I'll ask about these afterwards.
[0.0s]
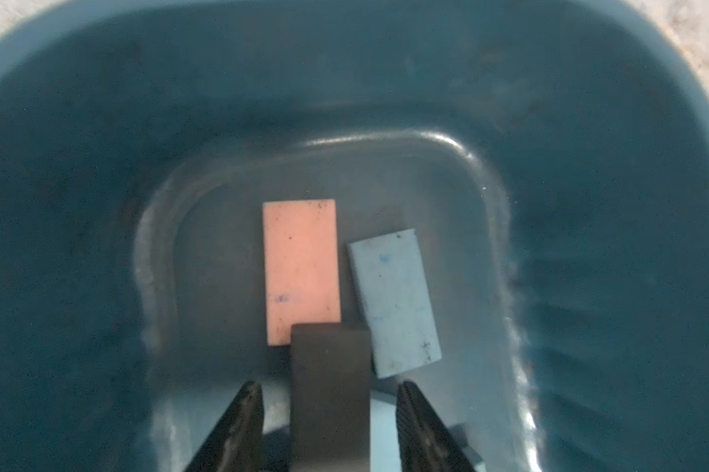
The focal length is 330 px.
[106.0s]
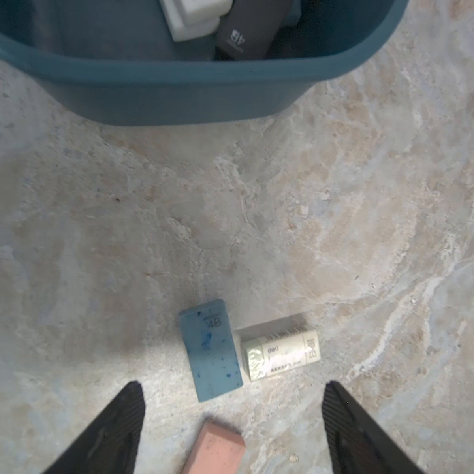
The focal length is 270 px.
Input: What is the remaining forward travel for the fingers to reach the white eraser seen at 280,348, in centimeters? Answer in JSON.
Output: {"estimate_cm": 4.2}
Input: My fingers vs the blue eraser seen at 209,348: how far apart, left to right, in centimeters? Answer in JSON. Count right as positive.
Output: {"right_cm": -1.3}
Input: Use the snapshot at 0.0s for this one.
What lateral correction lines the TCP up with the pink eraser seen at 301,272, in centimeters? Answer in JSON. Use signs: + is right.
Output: {"right_cm": -1.0}
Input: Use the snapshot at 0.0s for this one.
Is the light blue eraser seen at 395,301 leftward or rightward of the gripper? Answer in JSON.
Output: {"estimate": "right"}
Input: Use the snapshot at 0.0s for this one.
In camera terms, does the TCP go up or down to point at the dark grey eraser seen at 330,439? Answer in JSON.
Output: {"estimate": "down"}
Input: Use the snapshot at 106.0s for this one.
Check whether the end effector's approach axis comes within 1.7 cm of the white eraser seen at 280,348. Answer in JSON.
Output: {"estimate": false}
